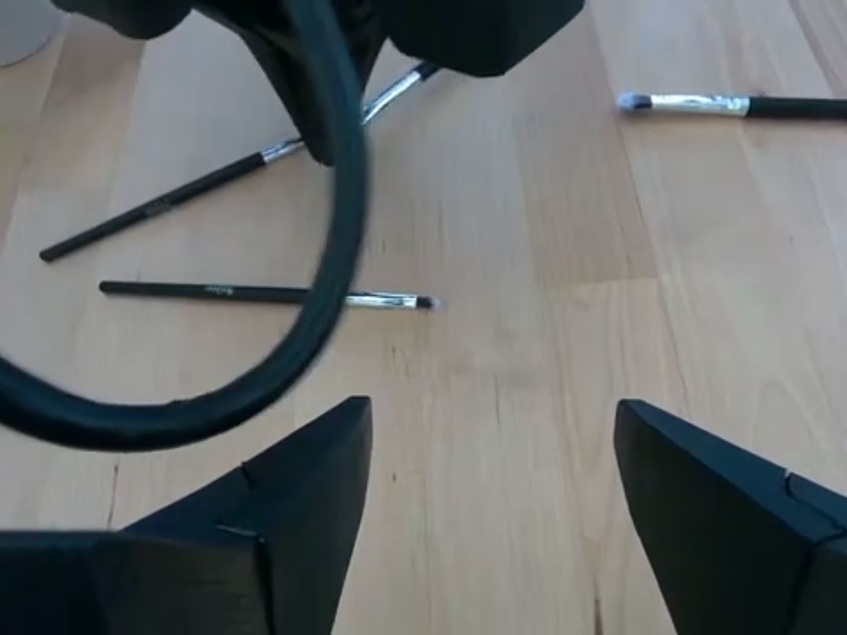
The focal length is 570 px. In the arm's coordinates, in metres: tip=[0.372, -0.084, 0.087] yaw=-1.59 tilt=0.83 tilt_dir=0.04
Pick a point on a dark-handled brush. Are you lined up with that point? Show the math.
Dark-handled brush: pixel (694, 104)
Spot straight below the gripper: (490, 507)
Gap right in the image ≈ 0.095 m
Gap up in the image ≈ 0.166 m
Image right, in the arm's axes = (cos(yaw), sin(yaw)) = (cos(-1.59), sin(-1.59)) = (-0.019, -1.000)
Image up, in the arm's axes = (-sin(yaw), cos(yaw)) = (1.000, -0.019)
Move = gap right × image right + gap up × image up = 0.095 × (-0.019, -1.000) + 0.166 × (1.000, -0.019) = (0.164, -0.098) m
Target = tip + move = (0.372, -0.084) + (0.164, -0.098) = (0.536, -0.182) m
Distance to move = √(0.164² + (-0.098)²) = 0.191 m
Lined up (within 0.02 m)? 0.191 ≥ 0.02, so no
